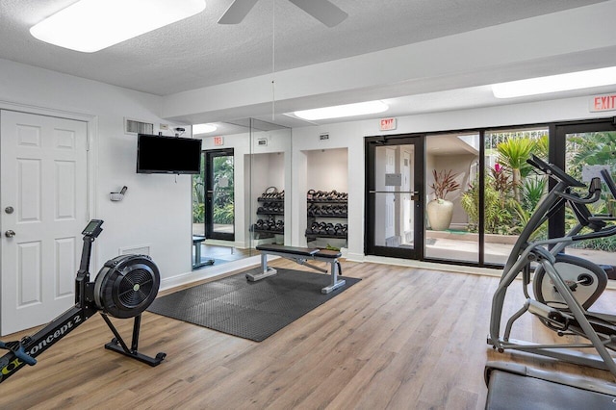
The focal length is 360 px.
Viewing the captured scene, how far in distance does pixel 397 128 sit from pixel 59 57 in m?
4.48

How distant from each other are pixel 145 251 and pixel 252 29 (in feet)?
9.89

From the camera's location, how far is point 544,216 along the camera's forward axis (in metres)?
2.73

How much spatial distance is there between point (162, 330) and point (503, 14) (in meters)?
3.70

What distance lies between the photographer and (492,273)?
5.16m

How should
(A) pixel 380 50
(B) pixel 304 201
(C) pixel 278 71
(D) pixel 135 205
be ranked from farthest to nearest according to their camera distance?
1. (B) pixel 304 201
2. (D) pixel 135 205
3. (C) pixel 278 71
4. (A) pixel 380 50

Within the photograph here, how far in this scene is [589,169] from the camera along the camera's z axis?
175 inches

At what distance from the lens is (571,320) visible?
242 centimetres

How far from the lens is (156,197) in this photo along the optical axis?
451cm

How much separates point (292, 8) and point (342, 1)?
1.08 feet

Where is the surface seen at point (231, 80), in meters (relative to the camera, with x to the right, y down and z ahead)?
(-0.84, -1.36, 3.90)

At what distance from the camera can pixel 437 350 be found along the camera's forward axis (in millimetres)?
2797

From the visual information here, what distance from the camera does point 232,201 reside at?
18.4 feet

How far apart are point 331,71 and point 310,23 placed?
0.81 metres

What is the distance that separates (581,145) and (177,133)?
209 inches

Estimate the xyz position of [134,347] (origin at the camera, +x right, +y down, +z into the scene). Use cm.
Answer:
(-132, 108, 271)

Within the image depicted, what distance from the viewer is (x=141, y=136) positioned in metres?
4.00

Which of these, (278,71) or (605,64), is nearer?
(605,64)

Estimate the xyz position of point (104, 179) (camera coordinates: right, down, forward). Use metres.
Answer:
(-2.27, -0.28, 3.98)

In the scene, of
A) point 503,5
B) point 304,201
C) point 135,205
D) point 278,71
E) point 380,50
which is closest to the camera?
point 503,5

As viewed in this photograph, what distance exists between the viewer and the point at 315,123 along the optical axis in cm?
634

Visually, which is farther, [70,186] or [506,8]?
[70,186]

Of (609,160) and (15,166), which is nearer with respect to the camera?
(15,166)
